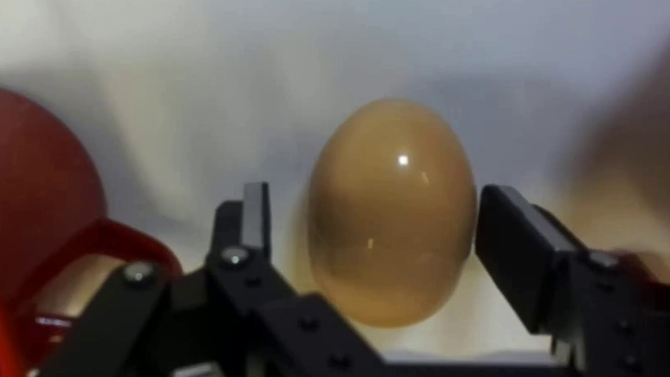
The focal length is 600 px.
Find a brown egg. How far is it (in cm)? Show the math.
Position in the image: (390, 213)
Opposite edges: (391, 99), (391, 328)
Span in pixels = 328 - 99 = 229 px
Physical span ~ 6.4 cm
Depth = focal length * physical span / span in pixels = 600 * 6.4 / 229 = 16.8 cm
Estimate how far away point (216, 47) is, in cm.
17.7
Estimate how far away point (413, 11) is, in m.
0.17
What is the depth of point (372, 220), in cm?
15.6
